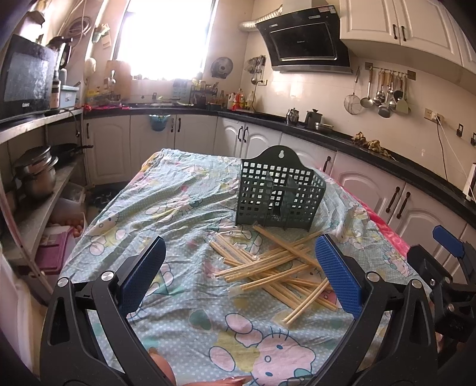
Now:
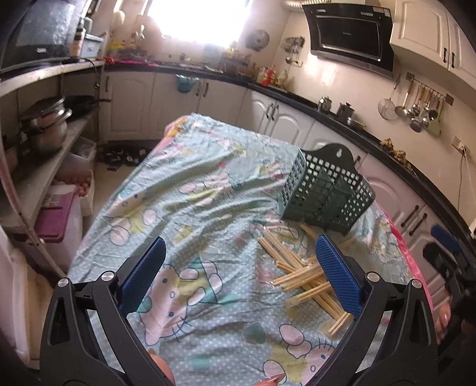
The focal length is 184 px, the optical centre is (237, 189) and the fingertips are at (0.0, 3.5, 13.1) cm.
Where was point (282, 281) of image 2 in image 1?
[225, 273]
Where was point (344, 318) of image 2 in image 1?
[302, 307]
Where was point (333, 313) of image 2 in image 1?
[291, 303]
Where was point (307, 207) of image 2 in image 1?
[259, 210]
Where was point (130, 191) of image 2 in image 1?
[106, 217]
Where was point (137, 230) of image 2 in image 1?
[110, 244]
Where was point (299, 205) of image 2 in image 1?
[248, 209]
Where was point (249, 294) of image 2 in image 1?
[193, 285]
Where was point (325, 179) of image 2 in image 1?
[272, 180]
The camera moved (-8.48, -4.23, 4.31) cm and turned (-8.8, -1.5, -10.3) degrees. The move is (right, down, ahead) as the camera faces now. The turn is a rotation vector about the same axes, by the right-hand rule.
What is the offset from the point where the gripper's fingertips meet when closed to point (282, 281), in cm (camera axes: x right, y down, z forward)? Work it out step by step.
Same point in image 1: (225, 273)
Lens distortion: too large to triangulate
Estimated depth ≈ 20.6 cm
Right of the camera ≈ 5.7 cm
Down from the camera ≈ 11.7 cm
Offset = (right, down, depth) − fingertips = (5.7, 11.7, 20.6) − (0.0, 3.5, 13.1) = (5.7, 8.2, 7.5) cm
If I closed now, would that point be between the fingertips? no
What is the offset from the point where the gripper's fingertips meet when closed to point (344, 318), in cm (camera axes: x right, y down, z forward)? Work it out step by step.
Same point in image 1: (302, 307)
Lens distortion: too large to triangulate
Estimated depth ≈ 18.0 cm
Right of the camera ≈ 15.2 cm
Down from the camera ≈ 18.5 cm
Offset = (right, down, depth) − fingertips = (15.2, 18.5, 18.0) − (0.0, 3.5, 13.1) = (15.2, 15.0, 4.9) cm
If I closed now, would that point be between the fingertips? no
